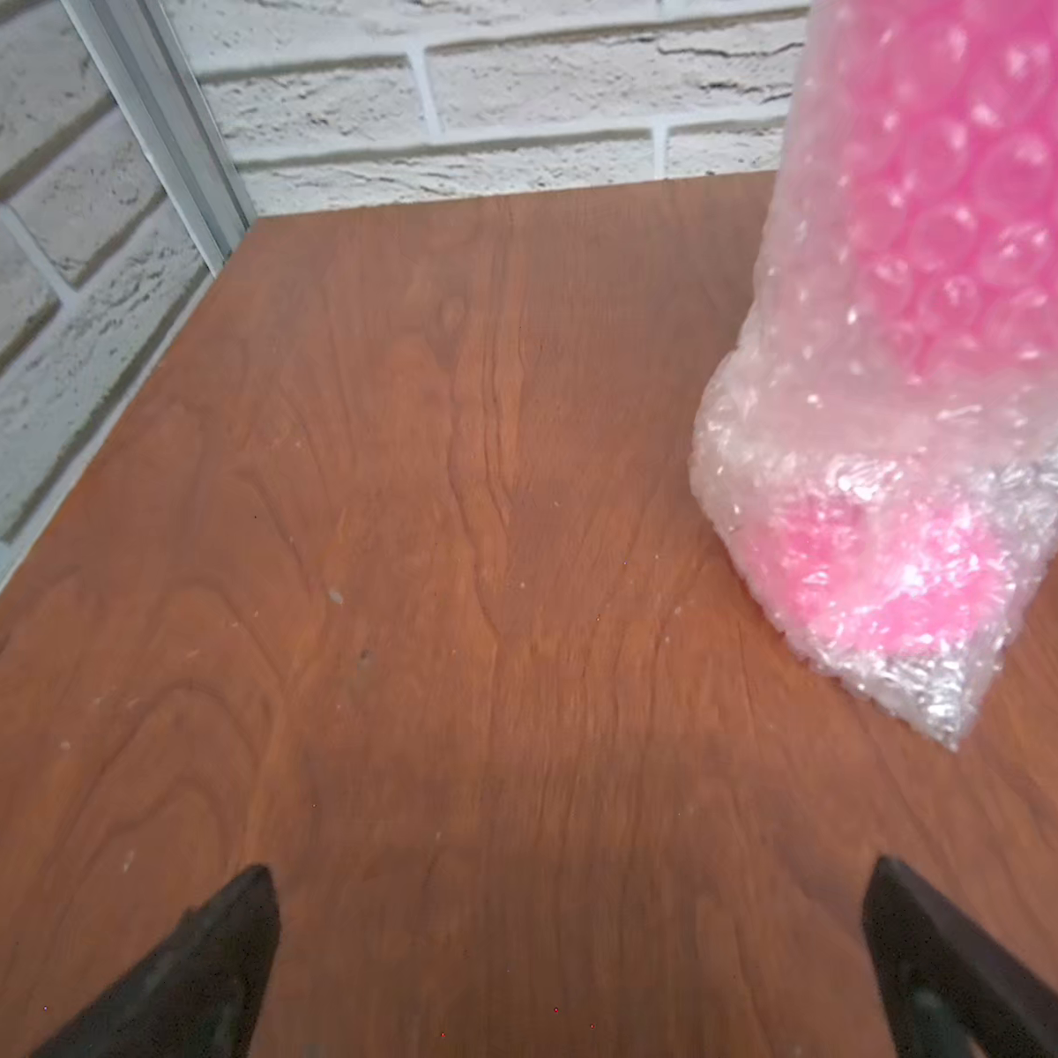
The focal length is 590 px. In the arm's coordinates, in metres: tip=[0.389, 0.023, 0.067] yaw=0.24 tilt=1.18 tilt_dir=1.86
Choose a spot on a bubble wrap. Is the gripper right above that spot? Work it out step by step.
Bubble wrap: pixel (1057, 170)
Going straight down, the gripper lands at: (602, 939)
Offset right in the image: about 0.071 m
Offset up in the image: about 0.064 m
Image right, in the arm's axes = (cos(yaw), sin(yaw)) = (cos(0.24), sin(0.24)) = (0.971, 0.238)
Image up, in the arm's axes = (-sin(yaw), cos(yaw)) = (-0.238, 0.971)
Move = offset right * image right + offset up * image up = 0.071 * (0.971, 0.238) + 0.064 * (-0.238, 0.971) = (0.054, 0.079) m
Goal = tip + move = (0.389, 0.023) + (0.054, 0.079) = (0.443, 0.102) m
Length of the move = sqrt(0.054^2 + 0.079^2) = 0.096 m
Lined up (within 0.02 m)? 0.096 >= 0.02, so no
